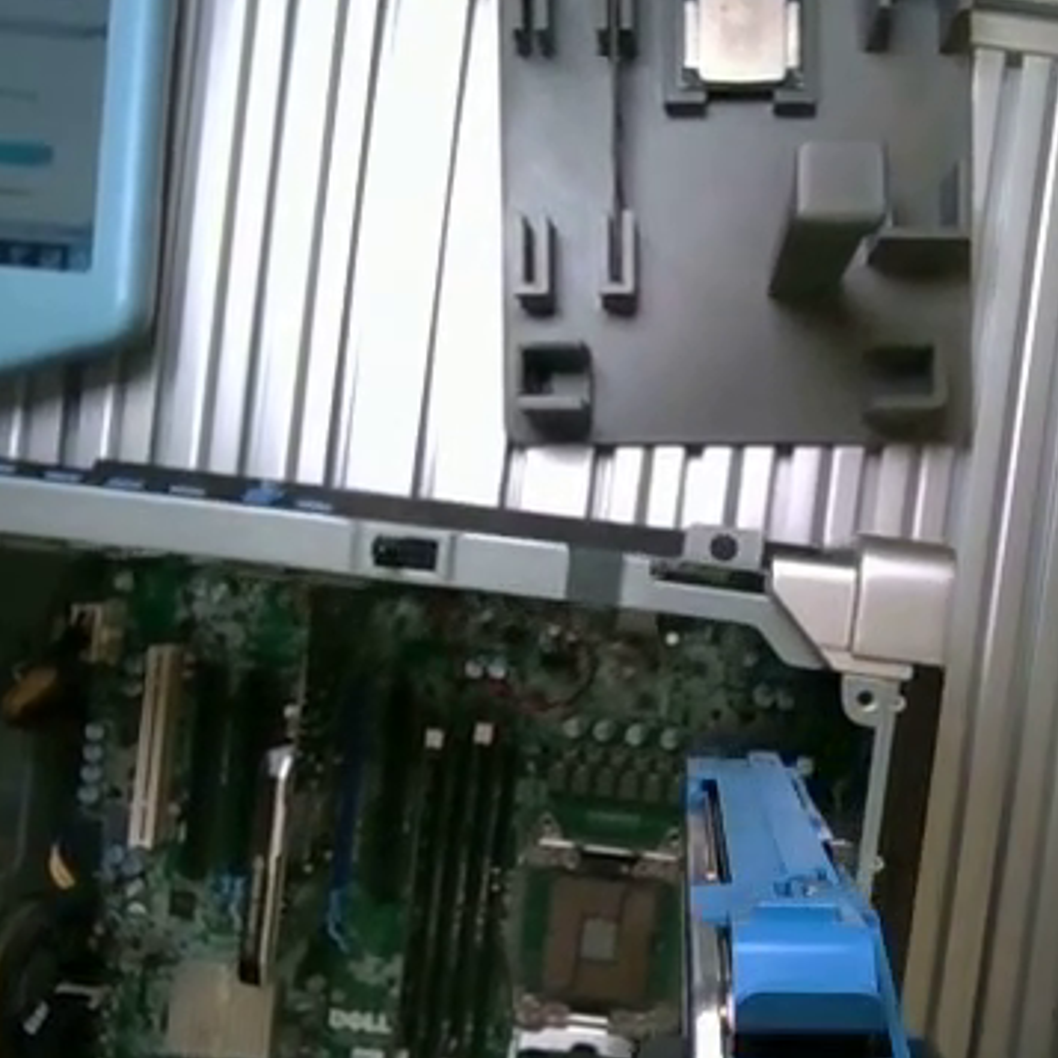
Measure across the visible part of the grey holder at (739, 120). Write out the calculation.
True size ≈ 19.9 cm
Opposite edges: (505, 186), (970, 186)
Size in the image = 970 − 505 = 465 px
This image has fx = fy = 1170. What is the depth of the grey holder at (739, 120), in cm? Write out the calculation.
Depth = focal length × true size ÷ size in the image = 1170 × 19.9 ÷ 465 = 50.1 cm
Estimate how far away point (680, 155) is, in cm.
51.1
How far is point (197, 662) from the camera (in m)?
0.501
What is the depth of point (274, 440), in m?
0.515
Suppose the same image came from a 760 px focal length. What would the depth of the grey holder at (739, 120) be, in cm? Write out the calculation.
Depth = focal length × true size ÷ size in the image = 760 × 19.9 ÷ 465 = 32.5 cm
